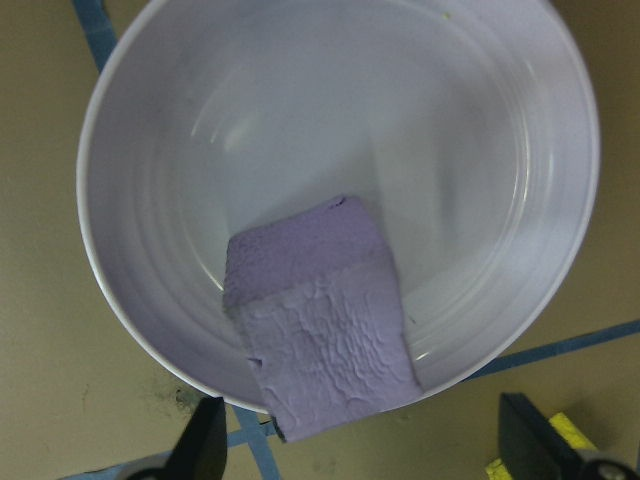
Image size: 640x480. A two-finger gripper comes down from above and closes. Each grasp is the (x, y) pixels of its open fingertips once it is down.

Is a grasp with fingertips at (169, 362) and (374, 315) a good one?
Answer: No

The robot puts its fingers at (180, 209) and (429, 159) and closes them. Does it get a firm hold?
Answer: No

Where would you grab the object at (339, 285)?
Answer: [[228, 341], [413, 280]]

